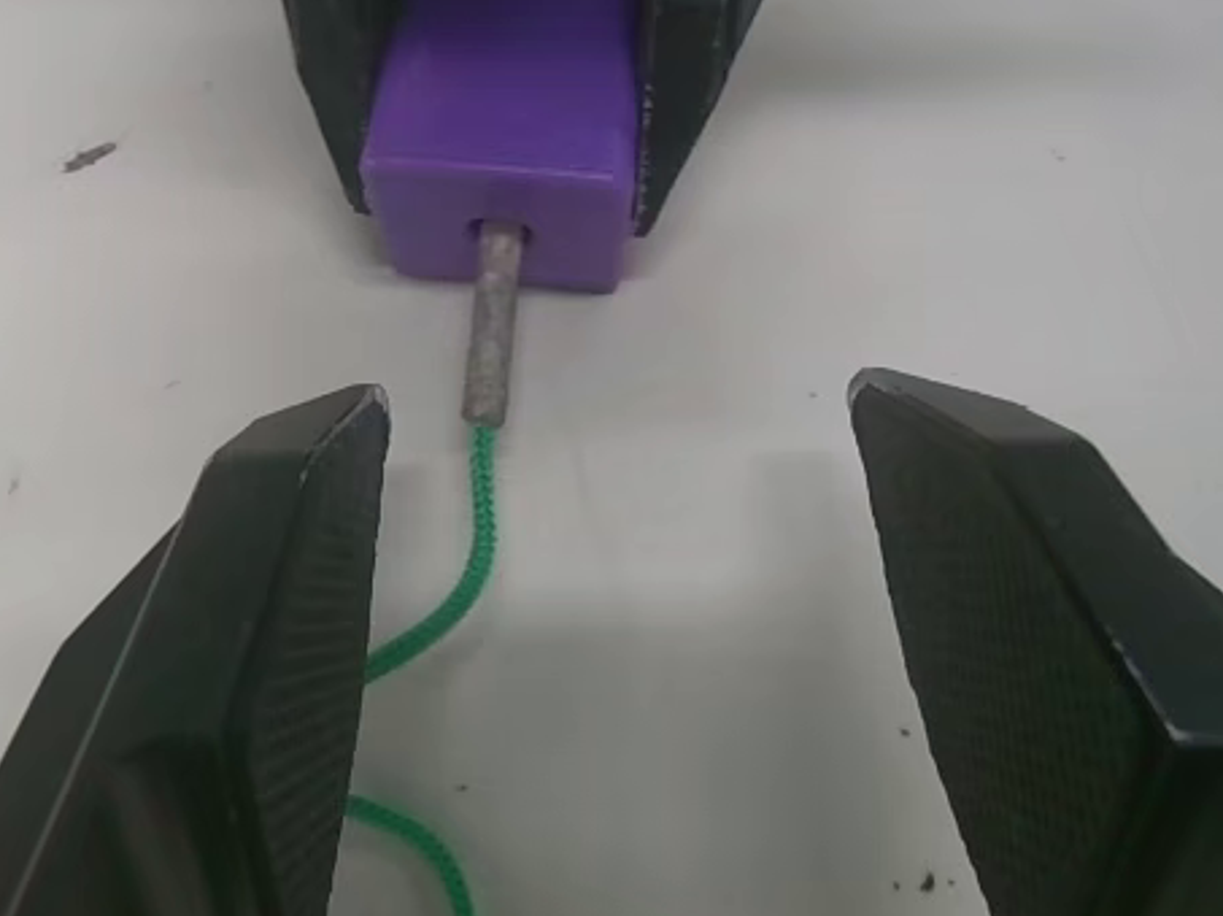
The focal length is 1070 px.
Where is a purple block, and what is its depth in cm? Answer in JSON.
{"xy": [506, 117], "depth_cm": 11.3}
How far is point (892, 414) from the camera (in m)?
0.089
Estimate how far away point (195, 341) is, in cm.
13.3
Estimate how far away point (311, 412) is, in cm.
8.7
